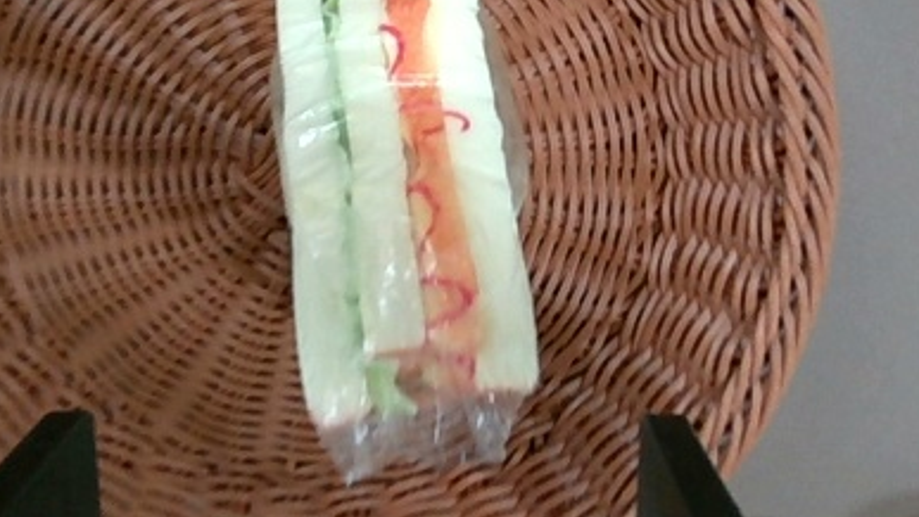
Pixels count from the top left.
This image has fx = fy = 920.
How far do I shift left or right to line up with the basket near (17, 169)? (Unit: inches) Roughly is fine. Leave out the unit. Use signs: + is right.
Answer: -5
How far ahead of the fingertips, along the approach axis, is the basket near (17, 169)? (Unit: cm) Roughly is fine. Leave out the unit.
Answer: 13
